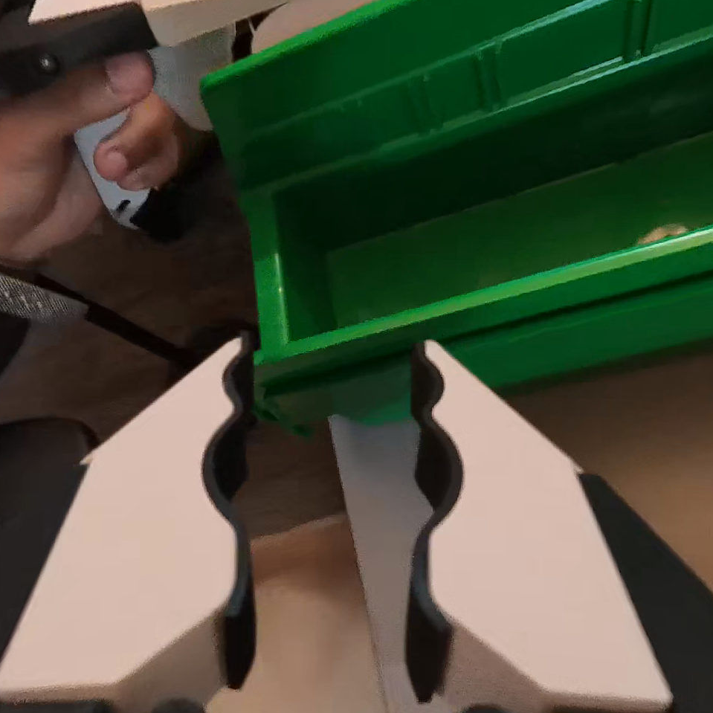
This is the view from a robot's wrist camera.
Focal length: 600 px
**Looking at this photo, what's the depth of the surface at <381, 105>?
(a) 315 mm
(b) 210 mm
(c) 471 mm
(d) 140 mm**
b

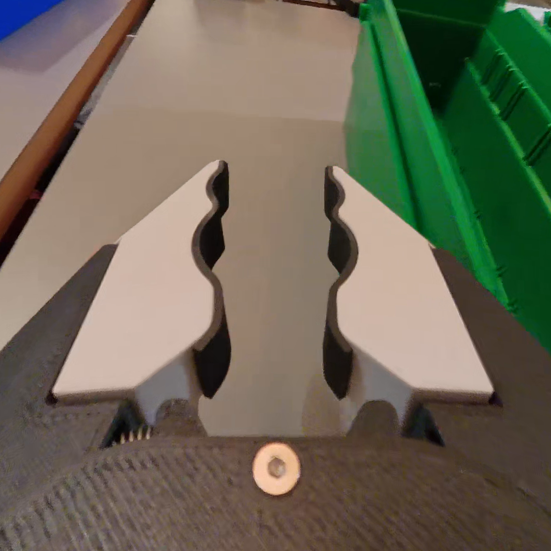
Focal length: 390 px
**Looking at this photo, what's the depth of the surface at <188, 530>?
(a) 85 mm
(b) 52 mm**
b

